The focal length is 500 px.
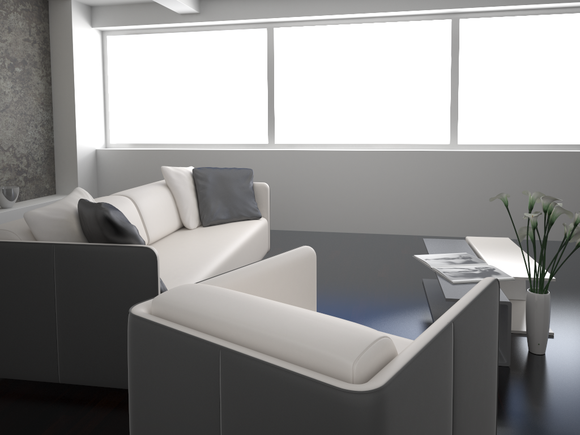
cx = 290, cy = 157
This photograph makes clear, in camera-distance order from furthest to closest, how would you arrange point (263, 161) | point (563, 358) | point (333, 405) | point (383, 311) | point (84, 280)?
1. point (263, 161)
2. point (383, 311)
3. point (563, 358)
4. point (84, 280)
5. point (333, 405)

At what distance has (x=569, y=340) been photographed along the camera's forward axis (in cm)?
264

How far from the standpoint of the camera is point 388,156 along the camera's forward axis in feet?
16.8

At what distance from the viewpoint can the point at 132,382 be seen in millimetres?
1313

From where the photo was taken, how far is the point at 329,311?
3070 millimetres

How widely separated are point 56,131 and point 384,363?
208 inches

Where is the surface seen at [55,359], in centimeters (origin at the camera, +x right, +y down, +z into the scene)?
(-100, 86, 213)

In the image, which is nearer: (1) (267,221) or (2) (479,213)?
(1) (267,221)

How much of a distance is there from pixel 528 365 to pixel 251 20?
13.7 ft

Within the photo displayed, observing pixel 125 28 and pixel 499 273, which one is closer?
pixel 499 273

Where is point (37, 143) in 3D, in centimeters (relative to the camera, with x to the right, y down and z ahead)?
(-266, -15, 526)

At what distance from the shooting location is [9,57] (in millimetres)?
4878

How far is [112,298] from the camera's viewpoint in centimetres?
206

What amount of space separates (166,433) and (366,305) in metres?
2.10

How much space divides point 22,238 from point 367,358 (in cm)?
179

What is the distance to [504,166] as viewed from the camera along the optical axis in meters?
4.89

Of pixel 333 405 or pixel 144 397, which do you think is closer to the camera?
pixel 333 405

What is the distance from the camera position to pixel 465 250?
3281 millimetres

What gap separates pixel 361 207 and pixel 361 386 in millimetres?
4314

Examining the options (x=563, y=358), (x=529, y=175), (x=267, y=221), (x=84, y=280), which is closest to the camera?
(x=84, y=280)

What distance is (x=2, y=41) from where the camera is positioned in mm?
4783

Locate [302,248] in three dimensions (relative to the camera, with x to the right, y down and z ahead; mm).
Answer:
(48, 361, 1983)

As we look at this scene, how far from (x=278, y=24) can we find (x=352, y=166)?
1.76 meters
